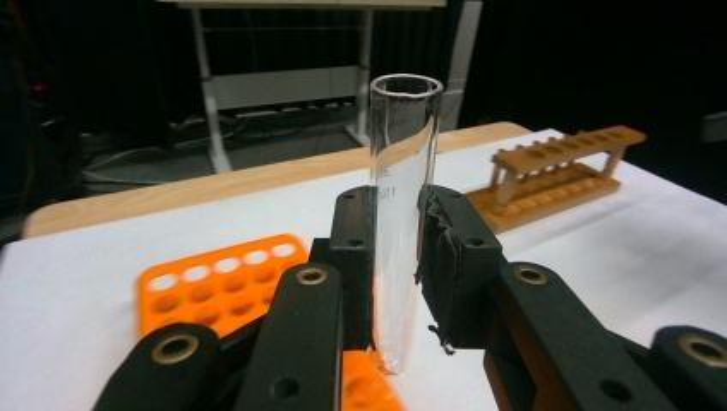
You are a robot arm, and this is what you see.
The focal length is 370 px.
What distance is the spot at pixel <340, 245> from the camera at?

roughly 79 millimeters

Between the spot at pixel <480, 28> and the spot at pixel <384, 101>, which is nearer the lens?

the spot at pixel <384, 101>

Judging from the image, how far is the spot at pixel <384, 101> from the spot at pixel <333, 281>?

roughly 36 millimeters

